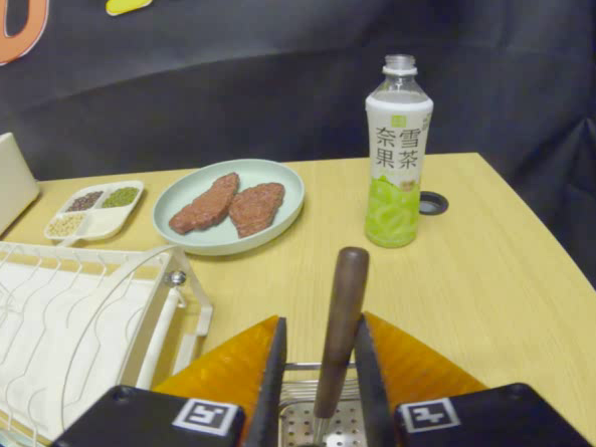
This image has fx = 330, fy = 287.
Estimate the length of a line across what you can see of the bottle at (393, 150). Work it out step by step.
Physical span ≈ 4.8 cm
Opposite edges: (369, 150), (423, 150)
Apparent span = 423 − 369 = 54 px
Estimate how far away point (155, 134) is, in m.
0.59
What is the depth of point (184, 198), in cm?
43.9
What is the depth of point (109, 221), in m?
0.39
